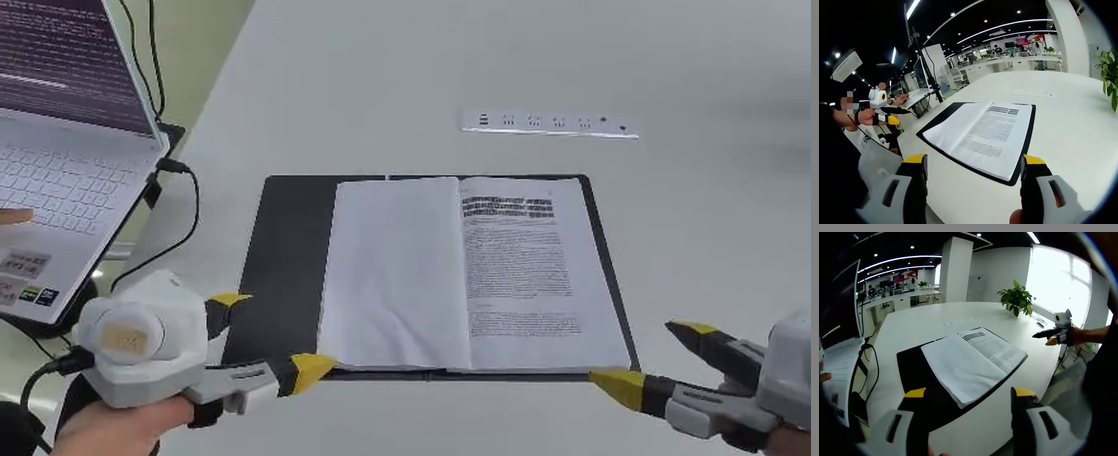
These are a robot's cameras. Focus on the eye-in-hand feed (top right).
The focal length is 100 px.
[request] For my depth test, please say which of the folder at (x=983, y=130) and the spot at (x=988, y=53) is the farther object.
Options: the spot at (x=988, y=53) | the folder at (x=983, y=130)
[reply] the spot at (x=988, y=53)
[request] Give the 3D distance separating the folder at (x=983, y=130) and the spot at (x=1022, y=38).
Options: 2.73 m | 5.33 m
[reply] 5.33 m
[request] Does the gap between the lens and the spot at (x=947, y=95) exceed 7 m?
Options: No | Yes
[reply] No
[request] From this vantage point, how far off is the spot at (x=1022, y=38)?
Options: 3.25 m | 1.50 m | 0.69 m | 0.32 m
[reply] 3.25 m
[request] depth from camera for the spot at (x=916, y=123)
Options: 0.56 m | 0.86 m
[reply] 0.56 m
[request] Find the depth of the spot at (x=1029, y=87).
Options: 0.50 m | 0.33 m
[reply] 0.50 m
